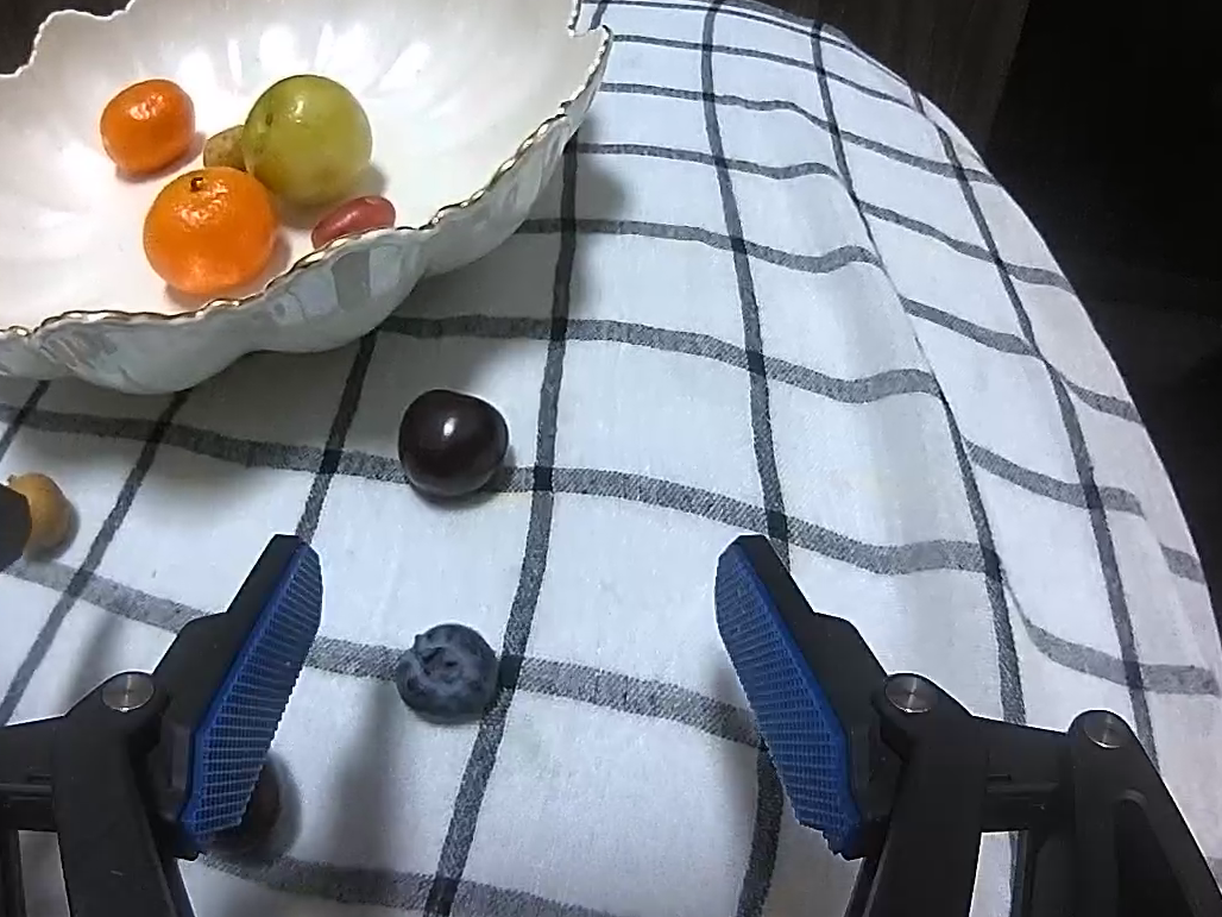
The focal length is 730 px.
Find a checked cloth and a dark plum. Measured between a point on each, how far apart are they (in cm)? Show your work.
Checked cloth: at (807, 264), depth: about 23.6 cm
Dark plum: at (452, 444), depth: about 17.9 cm
Difference in the image plane: about 12.6 cm
Depth difference = 23.6 - 17.9 = 5.7 cm
Straight-line distance = sqrt(difference in the image plane^2 + depth difference^2) = sqrt(12.6^2 + 5.7^2) = 13.8 cm
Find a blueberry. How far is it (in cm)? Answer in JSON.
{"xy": [443, 672], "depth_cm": 14.3}
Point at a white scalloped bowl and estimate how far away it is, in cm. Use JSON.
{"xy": [175, 350], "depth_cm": 16.2}
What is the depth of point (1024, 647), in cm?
12.3
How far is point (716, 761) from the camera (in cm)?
13.5
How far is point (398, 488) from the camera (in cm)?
19.1
